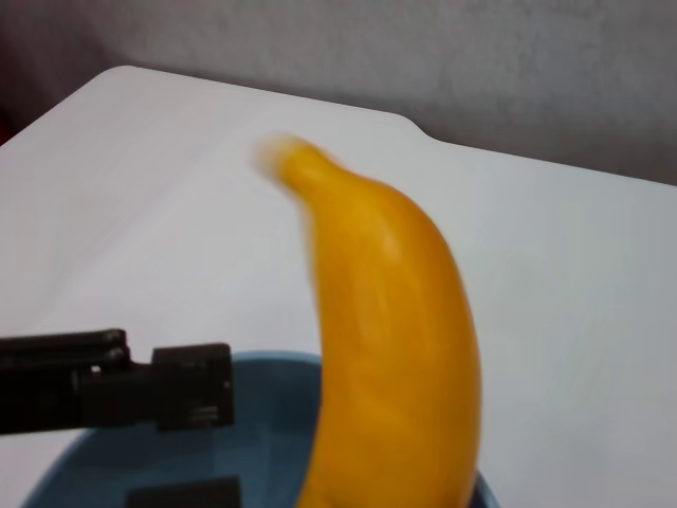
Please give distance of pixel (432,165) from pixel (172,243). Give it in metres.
0.210 metres.
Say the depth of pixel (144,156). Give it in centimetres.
59.7 centimetres.
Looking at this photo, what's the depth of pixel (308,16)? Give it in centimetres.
52.4 centimetres.
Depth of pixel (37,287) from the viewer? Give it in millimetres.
498 millimetres.
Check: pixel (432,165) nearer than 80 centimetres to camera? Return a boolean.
True
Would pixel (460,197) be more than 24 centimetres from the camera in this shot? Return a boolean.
True
